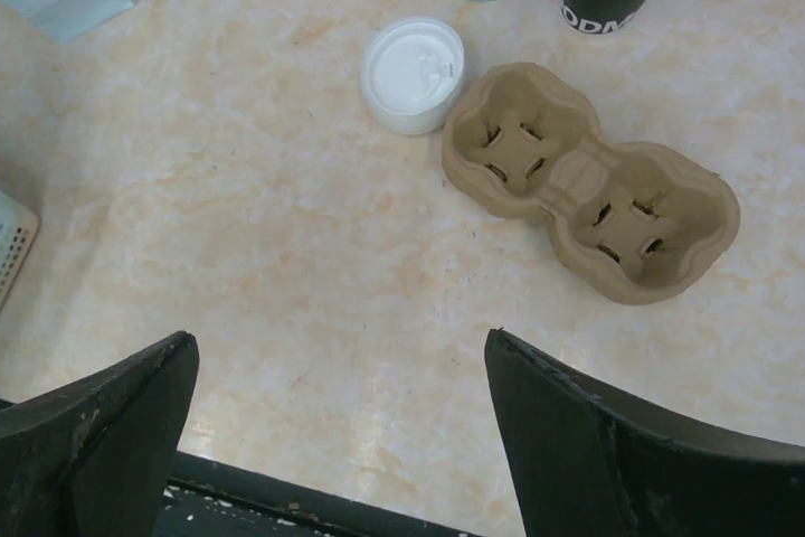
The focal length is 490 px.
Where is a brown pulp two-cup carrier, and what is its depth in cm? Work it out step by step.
Pixel: (590, 179)
Opposite edges: (453, 107), (710, 265)
Size in pixels = √((710 - 453)² + (265 - 107)²) = 302 px
Physical size ≈ 21.5 cm
Depth = focal length · physical size / size in pixels = 490 · 21.5 / 302 = 34.9 cm
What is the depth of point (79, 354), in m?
0.52
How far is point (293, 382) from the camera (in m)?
0.47
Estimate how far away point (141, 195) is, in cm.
53.2
